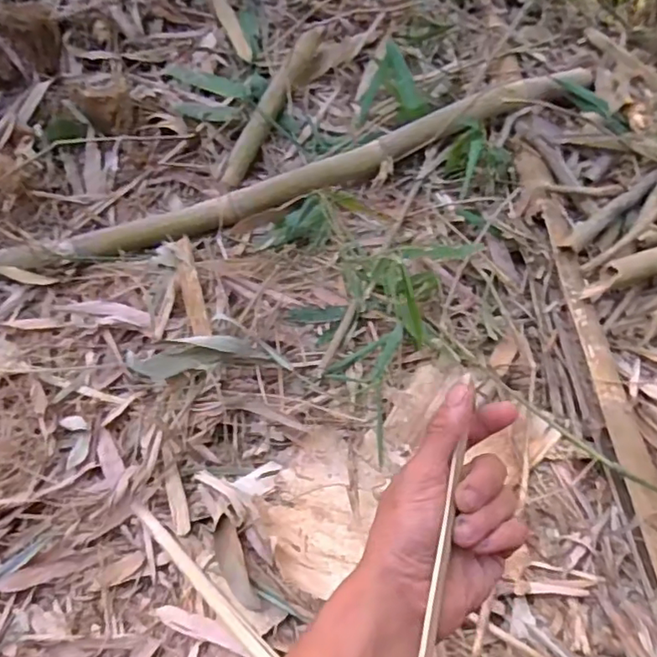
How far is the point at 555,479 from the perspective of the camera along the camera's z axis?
2.856 ft

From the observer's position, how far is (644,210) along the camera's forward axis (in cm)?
116.8

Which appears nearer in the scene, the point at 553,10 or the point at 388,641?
the point at 388,641

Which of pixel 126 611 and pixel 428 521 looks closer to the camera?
pixel 428 521

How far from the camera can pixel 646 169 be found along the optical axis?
1.26 metres

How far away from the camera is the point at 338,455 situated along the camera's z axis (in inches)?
36.26

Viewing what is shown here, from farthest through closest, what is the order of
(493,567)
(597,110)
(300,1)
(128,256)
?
(300,1)
(597,110)
(128,256)
(493,567)

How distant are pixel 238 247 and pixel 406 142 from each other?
1.447ft

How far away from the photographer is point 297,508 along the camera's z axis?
84.6 cm

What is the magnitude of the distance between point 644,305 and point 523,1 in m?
1.24

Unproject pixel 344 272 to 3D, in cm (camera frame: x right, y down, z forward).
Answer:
(3.2, -11.0, 116.1)

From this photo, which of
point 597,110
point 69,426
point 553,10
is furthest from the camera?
point 553,10

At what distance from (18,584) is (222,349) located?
439 mm

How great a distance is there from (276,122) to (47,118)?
0.53 metres

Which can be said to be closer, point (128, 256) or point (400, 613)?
point (400, 613)

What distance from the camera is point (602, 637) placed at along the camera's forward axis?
695 mm

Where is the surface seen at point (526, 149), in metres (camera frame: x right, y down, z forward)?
(0.439, -0.397, 1.302)

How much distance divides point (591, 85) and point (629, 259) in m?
0.59

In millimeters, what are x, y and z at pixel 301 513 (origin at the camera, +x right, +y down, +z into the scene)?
(-39, 263, 836)

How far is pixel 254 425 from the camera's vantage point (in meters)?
0.96

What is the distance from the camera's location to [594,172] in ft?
4.21

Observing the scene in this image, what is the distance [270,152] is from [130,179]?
0.33 metres

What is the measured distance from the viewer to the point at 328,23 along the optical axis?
5.236 ft
